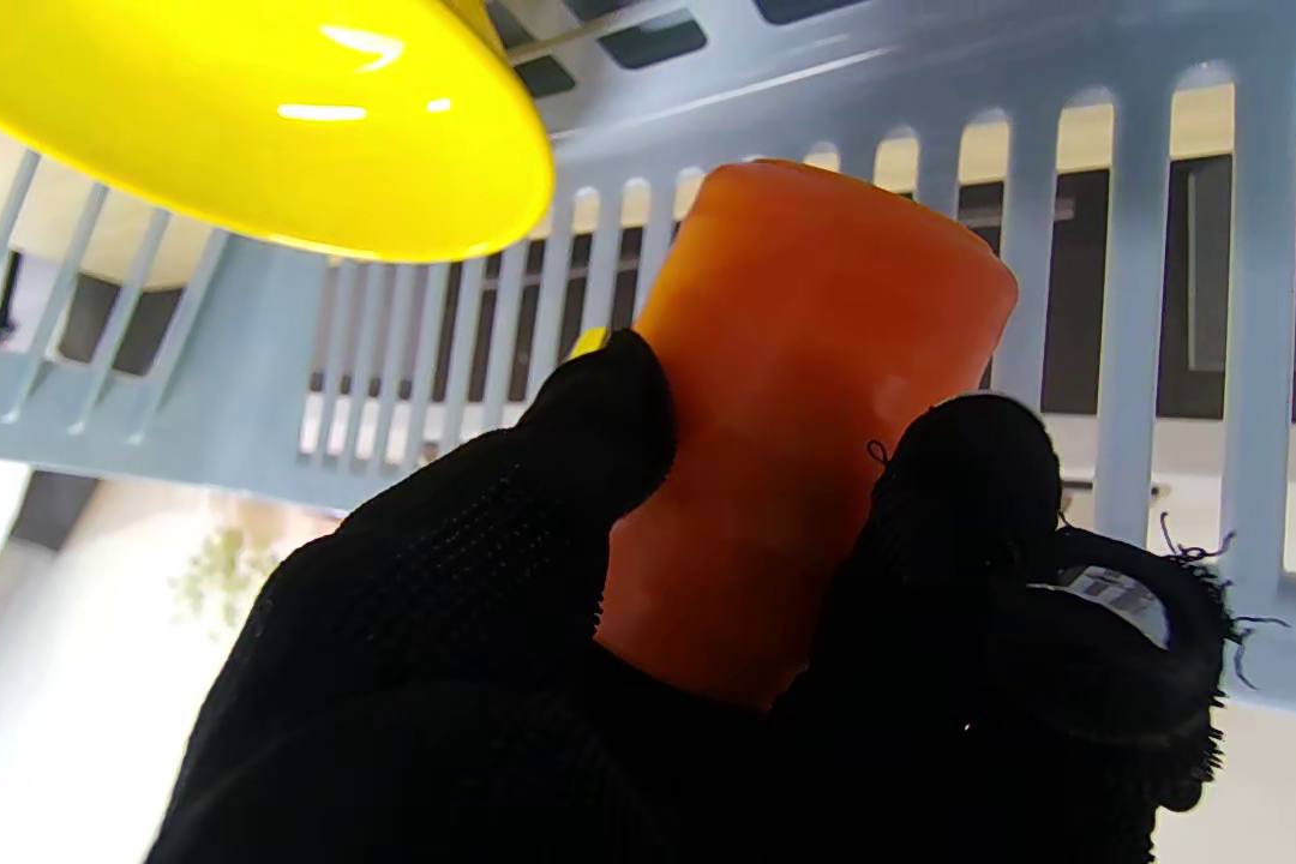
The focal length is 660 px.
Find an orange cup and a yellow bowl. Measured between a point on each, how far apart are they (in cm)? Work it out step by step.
Orange cup: at (832, 301), depth ≈ 10.3 cm
Yellow bowl: at (315, 121), depth ≈ 19.6 cm
Gap in the image plane ≈ 15.0 cm
Depth gap = 19.6 − 10.3 = 9.3 cm
Total distance = √(gap in the image plane² + depth gap²) = √(15.0² + 9.3²) = 17.6 cm
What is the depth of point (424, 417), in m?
0.251
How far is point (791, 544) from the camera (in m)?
0.107
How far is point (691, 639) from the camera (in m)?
0.109
